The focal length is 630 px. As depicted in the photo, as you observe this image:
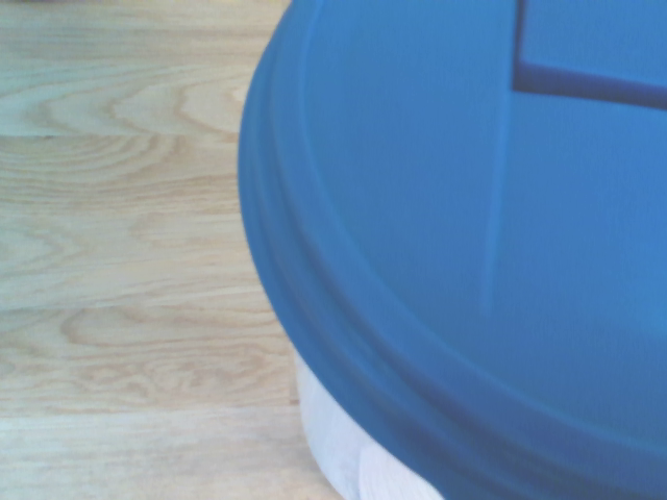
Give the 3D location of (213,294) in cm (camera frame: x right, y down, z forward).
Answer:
(-6.0, 2.2, 31.8)

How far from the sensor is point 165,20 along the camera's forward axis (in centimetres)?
39.5

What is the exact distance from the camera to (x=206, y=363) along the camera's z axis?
303mm

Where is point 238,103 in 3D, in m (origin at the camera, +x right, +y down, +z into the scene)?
(-0.056, -0.087, 0.371)

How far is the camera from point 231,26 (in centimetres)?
39.6

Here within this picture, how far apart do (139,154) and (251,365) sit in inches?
5.39

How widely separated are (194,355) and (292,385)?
0.049m

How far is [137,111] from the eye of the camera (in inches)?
14.33

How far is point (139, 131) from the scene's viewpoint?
35.9 centimetres

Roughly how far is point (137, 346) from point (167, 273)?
40mm

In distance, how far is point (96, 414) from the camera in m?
0.289

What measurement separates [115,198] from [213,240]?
0.191 ft

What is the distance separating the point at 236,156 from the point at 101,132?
76 mm

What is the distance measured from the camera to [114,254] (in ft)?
1.064

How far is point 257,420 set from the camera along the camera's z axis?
0.292m

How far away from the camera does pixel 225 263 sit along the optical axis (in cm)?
32.6

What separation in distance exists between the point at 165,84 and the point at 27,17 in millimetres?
100

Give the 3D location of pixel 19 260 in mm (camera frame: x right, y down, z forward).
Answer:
(-157, 5, 320)
